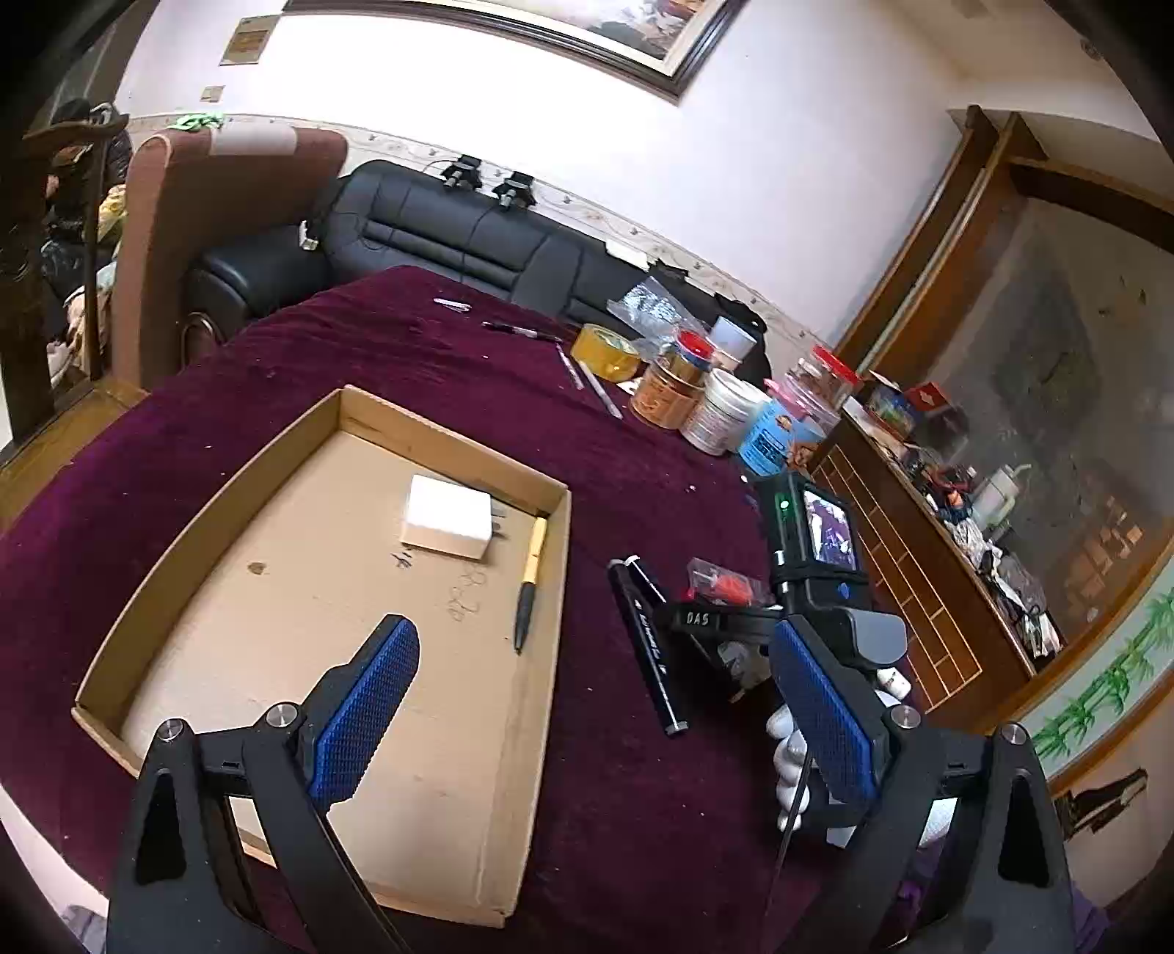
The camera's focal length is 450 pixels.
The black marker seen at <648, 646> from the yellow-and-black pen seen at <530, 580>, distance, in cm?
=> 9.3 centimeters
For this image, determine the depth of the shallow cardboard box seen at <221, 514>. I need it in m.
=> 0.185 meters
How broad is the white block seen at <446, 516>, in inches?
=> 2.3 inches
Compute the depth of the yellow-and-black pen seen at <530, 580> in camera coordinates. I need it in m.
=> 0.295 meters
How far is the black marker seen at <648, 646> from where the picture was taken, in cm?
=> 29.7 centimeters
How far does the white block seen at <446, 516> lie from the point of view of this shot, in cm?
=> 27.2 centimeters
